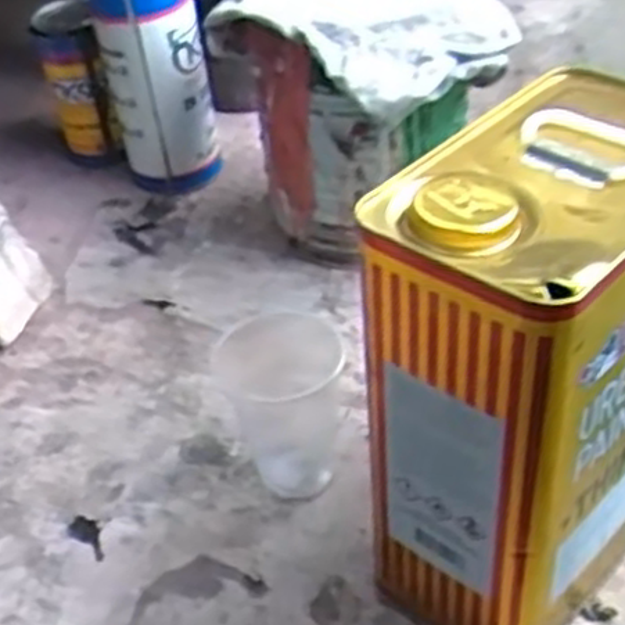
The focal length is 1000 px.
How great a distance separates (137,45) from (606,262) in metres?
0.54

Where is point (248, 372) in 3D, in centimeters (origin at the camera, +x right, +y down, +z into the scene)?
(-4.5, 4.2, 70.2)

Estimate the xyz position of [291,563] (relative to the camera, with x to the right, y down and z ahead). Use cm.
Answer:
(-1.2, 14.7, 57.9)

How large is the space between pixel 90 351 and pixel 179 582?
232 mm

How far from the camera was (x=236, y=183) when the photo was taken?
0.89 m

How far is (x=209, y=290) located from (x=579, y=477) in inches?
16.06

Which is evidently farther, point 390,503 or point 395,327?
point 390,503

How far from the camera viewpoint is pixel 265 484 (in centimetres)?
62.2

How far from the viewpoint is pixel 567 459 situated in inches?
16.35

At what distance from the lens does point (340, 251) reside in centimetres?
77.6

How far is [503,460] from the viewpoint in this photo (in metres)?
0.41

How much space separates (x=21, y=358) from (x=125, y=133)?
0.770ft

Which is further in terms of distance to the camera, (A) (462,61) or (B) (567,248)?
(A) (462,61)

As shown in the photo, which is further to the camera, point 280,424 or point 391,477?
point 280,424

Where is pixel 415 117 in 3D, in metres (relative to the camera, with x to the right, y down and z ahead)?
(0.068, -0.130, 0.670)

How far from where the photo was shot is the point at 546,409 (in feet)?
1.27

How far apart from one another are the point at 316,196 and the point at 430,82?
0.467 ft

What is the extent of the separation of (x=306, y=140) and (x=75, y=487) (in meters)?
0.29

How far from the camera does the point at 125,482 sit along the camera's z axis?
0.64 m

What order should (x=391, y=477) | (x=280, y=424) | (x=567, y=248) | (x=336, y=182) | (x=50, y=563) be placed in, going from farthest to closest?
(x=336, y=182) → (x=280, y=424) → (x=50, y=563) → (x=391, y=477) → (x=567, y=248)

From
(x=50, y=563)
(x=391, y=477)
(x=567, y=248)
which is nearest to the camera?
(x=567, y=248)

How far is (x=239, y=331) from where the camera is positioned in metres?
0.73

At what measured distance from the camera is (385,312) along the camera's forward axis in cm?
41.6
